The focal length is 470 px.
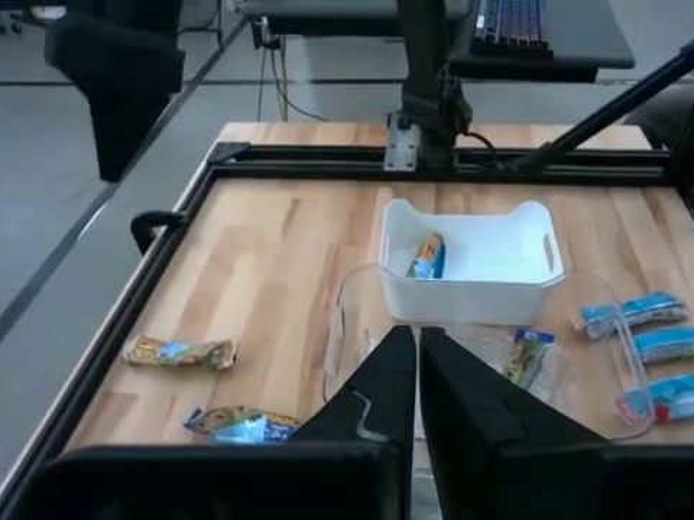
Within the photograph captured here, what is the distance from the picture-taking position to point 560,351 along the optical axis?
498 mm

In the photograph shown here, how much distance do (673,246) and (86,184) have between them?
2514 millimetres

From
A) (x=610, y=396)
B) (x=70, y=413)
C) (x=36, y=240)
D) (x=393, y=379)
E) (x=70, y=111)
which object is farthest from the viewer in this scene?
(x=70, y=111)

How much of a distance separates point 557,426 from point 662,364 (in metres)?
0.523

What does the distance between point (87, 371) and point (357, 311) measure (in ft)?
1.012

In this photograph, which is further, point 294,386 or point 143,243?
point 143,243

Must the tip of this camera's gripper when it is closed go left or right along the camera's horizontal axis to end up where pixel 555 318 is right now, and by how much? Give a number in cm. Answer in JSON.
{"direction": "right", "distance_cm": 22.7}

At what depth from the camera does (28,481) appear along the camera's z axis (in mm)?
444

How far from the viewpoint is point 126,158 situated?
0.325m

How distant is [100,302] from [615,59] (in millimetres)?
1800

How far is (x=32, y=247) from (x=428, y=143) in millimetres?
2004

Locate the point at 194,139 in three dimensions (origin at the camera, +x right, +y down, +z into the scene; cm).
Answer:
(-82.9, -65.9, 260.6)

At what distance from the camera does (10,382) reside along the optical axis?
1585mm

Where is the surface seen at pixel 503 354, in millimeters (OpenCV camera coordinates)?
(170, 103, 497)

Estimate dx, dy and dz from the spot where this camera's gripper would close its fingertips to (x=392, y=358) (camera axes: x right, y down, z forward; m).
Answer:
(-0.008, -0.002, -0.024)

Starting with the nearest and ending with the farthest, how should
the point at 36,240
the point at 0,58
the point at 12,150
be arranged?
the point at 36,240 < the point at 12,150 < the point at 0,58

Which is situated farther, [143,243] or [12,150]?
[12,150]

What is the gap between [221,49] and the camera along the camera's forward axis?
344.0 cm

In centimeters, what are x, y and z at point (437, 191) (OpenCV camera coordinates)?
(14.0, -10.6, 71.7)

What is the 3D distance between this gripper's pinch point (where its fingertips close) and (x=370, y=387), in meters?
0.038

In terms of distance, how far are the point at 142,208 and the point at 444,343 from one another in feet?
7.633

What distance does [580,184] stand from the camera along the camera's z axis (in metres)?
0.695

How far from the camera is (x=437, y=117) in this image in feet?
2.157

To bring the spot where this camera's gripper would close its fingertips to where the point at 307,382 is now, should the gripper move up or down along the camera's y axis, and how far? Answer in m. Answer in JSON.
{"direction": "down", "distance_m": 0.111}

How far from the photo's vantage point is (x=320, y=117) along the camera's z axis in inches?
105.17

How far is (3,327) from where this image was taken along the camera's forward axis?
176.2cm

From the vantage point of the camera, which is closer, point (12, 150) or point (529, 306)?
point (529, 306)
